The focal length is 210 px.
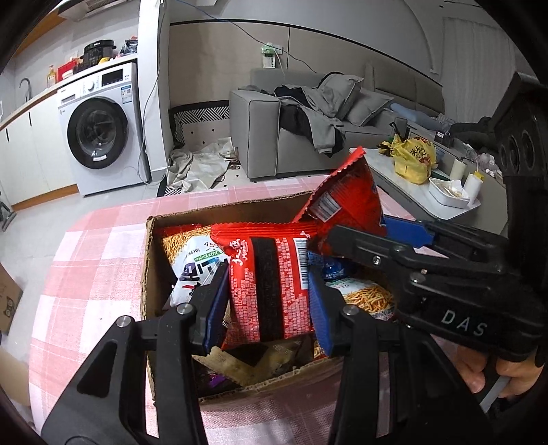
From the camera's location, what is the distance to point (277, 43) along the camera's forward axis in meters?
1.567

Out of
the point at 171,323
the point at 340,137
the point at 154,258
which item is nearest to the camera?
the point at 171,323

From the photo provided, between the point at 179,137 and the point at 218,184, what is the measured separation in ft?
2.725

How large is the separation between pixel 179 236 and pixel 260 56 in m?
2.117

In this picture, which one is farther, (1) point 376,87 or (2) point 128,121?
(1) point 376,87

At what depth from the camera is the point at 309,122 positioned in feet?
4.160

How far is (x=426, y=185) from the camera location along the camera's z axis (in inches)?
30.81

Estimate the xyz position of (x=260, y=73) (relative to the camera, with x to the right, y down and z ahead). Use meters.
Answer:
(-0.079, -1.342, 1.654)

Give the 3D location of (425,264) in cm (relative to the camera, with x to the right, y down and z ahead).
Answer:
(7.5, 2.3, 7.9)

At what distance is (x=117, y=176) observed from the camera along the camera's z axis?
119.8 centimetres

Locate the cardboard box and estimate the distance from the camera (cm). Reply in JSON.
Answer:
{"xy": [148, 260], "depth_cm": 13.8}

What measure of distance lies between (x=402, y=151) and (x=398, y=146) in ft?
0.156

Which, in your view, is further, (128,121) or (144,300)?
(128,121)

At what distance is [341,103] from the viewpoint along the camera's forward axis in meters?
1.566

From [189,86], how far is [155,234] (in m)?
1.952

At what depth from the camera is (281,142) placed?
1303mm

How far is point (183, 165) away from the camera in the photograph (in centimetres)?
155.0

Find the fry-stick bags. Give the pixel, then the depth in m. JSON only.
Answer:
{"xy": [191, 253], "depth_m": 0.145}

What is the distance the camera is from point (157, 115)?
1.143m
